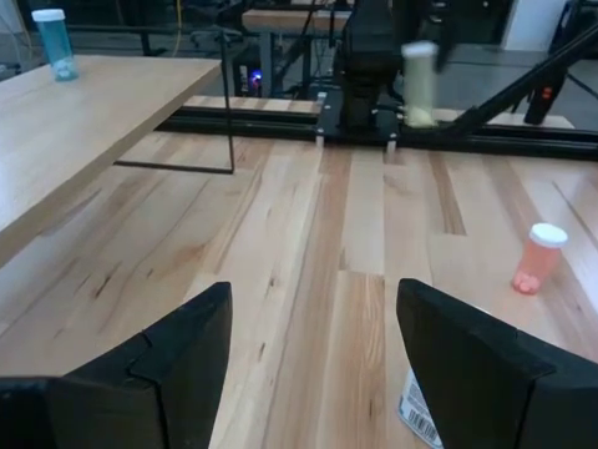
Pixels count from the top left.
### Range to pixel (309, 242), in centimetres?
42.3 centimetres

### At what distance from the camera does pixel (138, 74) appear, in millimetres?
412 millimetres

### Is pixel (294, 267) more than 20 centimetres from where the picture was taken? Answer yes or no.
yes

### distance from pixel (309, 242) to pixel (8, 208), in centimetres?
27.7 centimetres

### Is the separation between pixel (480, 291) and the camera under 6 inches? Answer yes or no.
no

